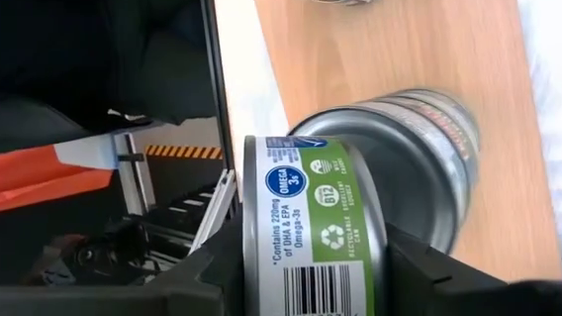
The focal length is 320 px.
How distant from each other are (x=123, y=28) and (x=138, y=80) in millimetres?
92

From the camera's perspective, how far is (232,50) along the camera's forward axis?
15.63 inches

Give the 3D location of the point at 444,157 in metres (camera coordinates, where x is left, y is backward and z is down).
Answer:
(-0.065, -0.127, 0.000)

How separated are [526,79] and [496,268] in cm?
14.4

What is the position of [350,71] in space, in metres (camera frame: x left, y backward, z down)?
(-0.060, -0.280, -0.075)

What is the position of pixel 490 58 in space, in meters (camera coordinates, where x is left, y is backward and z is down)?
(-0.146, -0.225, -0.069)

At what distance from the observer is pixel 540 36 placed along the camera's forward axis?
0.24 metres

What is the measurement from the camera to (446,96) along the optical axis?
0.23m

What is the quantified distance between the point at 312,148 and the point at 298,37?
23.3cm

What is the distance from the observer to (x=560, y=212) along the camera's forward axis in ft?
0.85

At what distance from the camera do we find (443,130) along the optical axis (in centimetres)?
14.6

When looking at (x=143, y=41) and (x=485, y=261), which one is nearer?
(x=485, y=261)

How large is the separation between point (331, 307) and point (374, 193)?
0.03 meters

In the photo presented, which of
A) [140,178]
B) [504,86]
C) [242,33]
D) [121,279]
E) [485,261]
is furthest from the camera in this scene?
[140,178]

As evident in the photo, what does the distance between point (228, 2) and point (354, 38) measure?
0.616 feet

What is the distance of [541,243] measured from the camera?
0.23 metres

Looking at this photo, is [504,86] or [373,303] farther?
[504,86]

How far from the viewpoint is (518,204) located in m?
0.24

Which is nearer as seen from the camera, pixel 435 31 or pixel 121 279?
pixel 435 31

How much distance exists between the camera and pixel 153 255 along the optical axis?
536 millimetres

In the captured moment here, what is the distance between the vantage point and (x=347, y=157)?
0.299 ft

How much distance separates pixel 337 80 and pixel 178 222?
358 millimetres

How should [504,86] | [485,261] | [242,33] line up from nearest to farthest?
[504,86] → [485,261] → [242,33]
